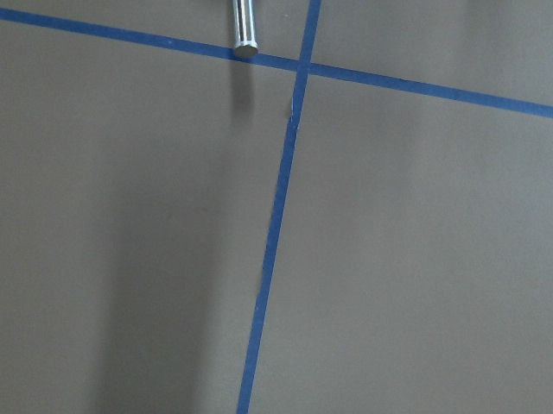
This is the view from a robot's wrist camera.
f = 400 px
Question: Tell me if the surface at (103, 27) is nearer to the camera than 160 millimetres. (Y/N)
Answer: N

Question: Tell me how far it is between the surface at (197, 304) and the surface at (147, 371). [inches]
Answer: They're about 2.8 inches apart.

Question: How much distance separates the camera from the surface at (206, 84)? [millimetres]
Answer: The camera is 360 millimetres from the surface at (206, 84).

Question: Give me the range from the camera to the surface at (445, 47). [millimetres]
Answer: Estimated at 367 millimetres.

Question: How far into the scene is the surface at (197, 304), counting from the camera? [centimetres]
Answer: I'd say 35.2 centimetres.

